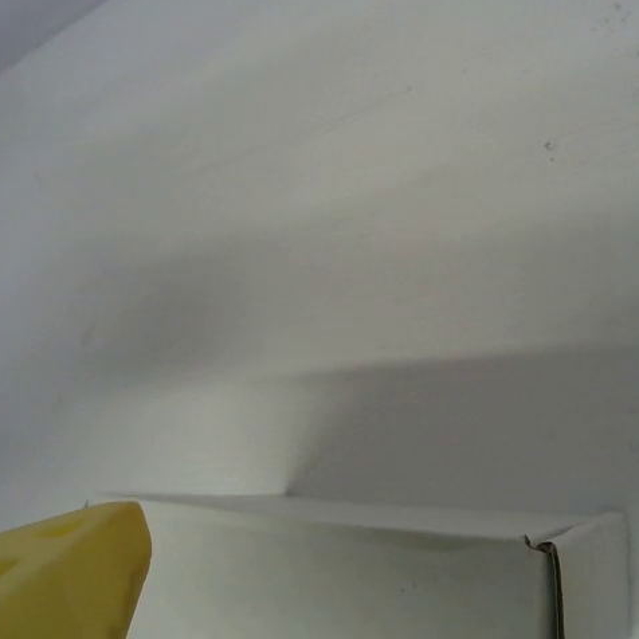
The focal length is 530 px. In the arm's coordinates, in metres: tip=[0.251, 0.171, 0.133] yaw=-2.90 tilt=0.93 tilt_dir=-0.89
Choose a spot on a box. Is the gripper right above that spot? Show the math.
Box: at (427, 552)
Spot straight below the gripper: (558, 512)
Gap right in the picture ≈ -0.007 m
Gap up in the picture ≈ -0.009 m
Picture right, in the arm's axes = (cos(yaw), sin(yaw)) = (cos(-2.90), sin(-2.90)) = (-0.971, -0.239)
Picture up, in the arm's axes = (-sin(yaw), cos(yaw)) = (0.239, -0.971)
Move = gap right · picture right + gap up · picture up = -0.007 · (-0.971, -0.239) + (-0.009) · (0.239, -0.971) = (0.005, 0.010) m
Target = tip + move = (0.251, 0.171) + (0.005, 0.010) = (0.256, 0.181) m
Distance to move = √(0.005² + 0.010²) = 0.011 m
Lined up (within 0.02 m)? 0.011 < 0.02, so yes
